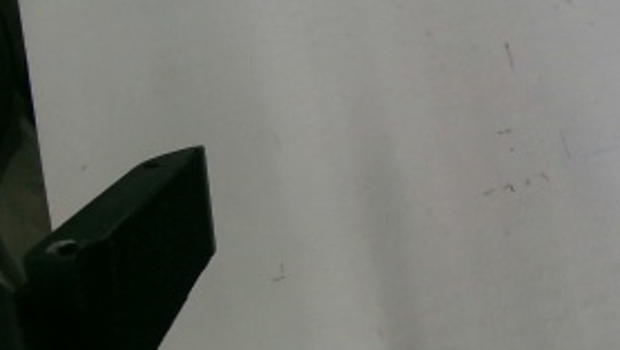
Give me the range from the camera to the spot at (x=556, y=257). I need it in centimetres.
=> 21.8 centimetres
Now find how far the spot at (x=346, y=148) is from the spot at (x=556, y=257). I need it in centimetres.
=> 11.2 centimetres
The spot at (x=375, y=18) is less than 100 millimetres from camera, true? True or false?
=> False
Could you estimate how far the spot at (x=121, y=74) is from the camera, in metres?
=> 0.252 metres
